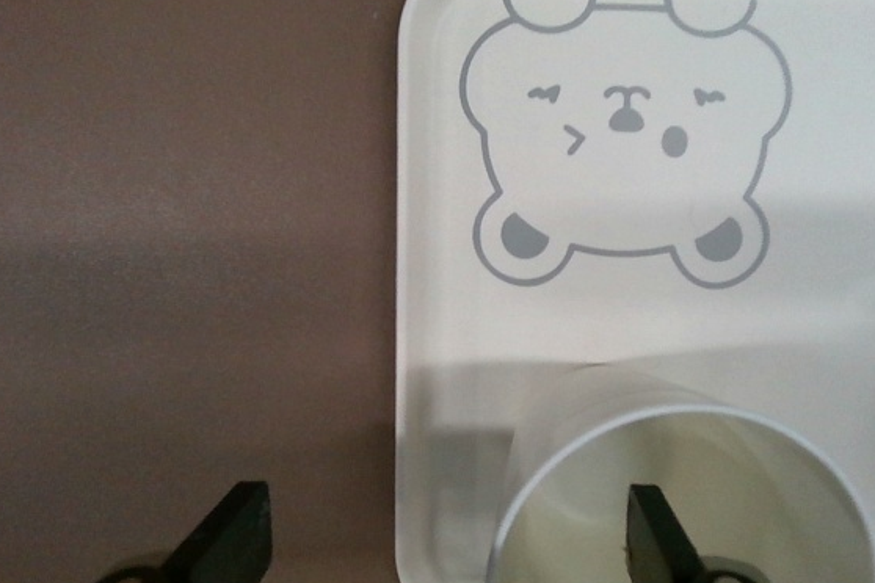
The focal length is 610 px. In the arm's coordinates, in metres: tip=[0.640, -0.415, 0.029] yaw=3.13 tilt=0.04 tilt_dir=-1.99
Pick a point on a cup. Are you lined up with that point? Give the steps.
Cup: at (755, 492)
Going straight down, the gripper lands at: (453, 473)
Error right in the image ~ 0.089 m
Error up in the image ~ -0.001 m
Image right, in the arm's axes = (cos(yaw), sin(yaw)) = (cos(3.13), sin(3.13)) = (-1.000, 0.012)
Image up, in the arm's axes = (-sin(yaw), cos(yaw)) = (-0.012, -1.000)
Move = error right * image right + error up * image up = 0.089 * (-1.000, 0.012) + (-0.001) * (-0.012, -1.000) = (-0.089, 0.002) m
Target = tip + move = (0.640, -0.415) + (-0.089, 0.002) = (0.551, -0.413) m
Length of the move = sqrt((-0.089)**2 + 0.002**2) = 0.089 m
Lined up (within 0.02 m)? 0.089 >= 0.02, so no
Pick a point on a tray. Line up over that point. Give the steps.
Tray: at (692, 154)
Going straight down, the gripper lands at: (453, 473)
Error right in the image ~ 0.078 m
Error up in the image ~ 0.101 m
Image right, in the arm's axes = (cos(yaw), sin(yaw)) = (cos(3.13), sin(3.13)) = (-1.000, 0.012)
Image up, in the arm's axes = (-sin(yaw), cos(yaw)) = (-0.012, -1.000)
Move = error right * image right + error up * image up = 0.078 * (-1.000, 0.012) + 0.101 * (-0.012, -1.000) = (-0.079, -0.100) m
Target = tip + move = (0.640, -0.415) + (-0.079, -0.100) = (0.561, -0.515) m
Length of the move = sqrt((-0.079)**2 + (-0.100)**2) = 0.127 m
Lined up before moving (within 0.02 m)? 0.127 >= 0.02, so no
